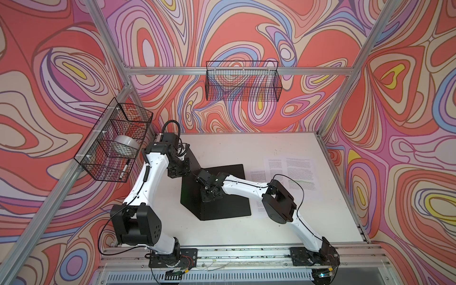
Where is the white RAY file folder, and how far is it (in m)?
(239, 205), 0.901 m
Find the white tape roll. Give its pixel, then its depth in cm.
(127, 140), 75.2 cm
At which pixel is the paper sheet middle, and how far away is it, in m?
(275, 168), 1.056 m
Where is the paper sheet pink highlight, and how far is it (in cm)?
(258, 175), 102.0 cm
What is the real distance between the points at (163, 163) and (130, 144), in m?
0.30
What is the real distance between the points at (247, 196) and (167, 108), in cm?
80.4
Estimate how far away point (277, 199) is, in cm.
60.8
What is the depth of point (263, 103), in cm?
111.6
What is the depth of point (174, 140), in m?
0.68
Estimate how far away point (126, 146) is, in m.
0.71
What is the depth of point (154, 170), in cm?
50.4
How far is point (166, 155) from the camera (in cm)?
56.1
